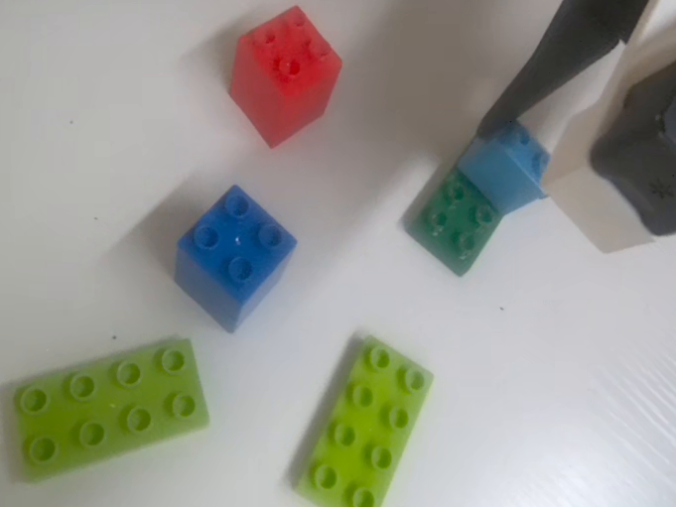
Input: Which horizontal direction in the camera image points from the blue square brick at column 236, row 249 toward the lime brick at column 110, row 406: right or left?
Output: left
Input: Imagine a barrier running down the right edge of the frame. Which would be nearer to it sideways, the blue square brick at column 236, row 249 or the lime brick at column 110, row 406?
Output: the blue square brick
